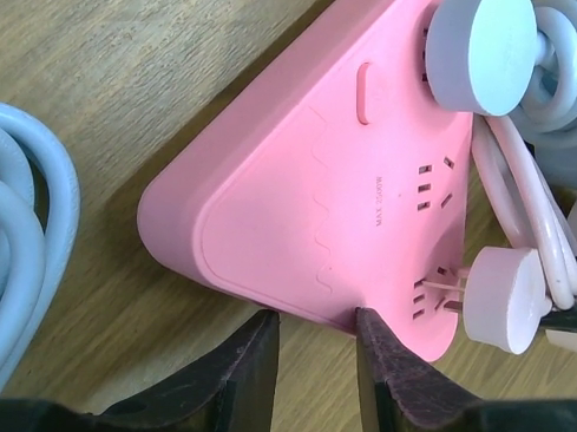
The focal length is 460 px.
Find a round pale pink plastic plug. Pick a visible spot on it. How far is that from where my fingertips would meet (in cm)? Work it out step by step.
Where the fingertips would meet: pixel (315, 314), depth ≈ 14.9 cm
Round pale pink plastic plug: pixel (507, 303), depth ≈ 14.3 cm
Forward = object depth − fingertip depth = 14.3 − 14.9 = -0.6 cm
Right of the fingertips ≈ 6.0 cm
Down from the fingertips ≈ -0.4 cm
Distance = √(forward² + right² + down²) = √((-0.6)² + 6.0² + (-0.4)²) = 6.0 cm
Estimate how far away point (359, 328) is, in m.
0.125
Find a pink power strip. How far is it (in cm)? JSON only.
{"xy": [315, 203], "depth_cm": 12.5}
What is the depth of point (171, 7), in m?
0.135
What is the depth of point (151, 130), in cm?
13.9
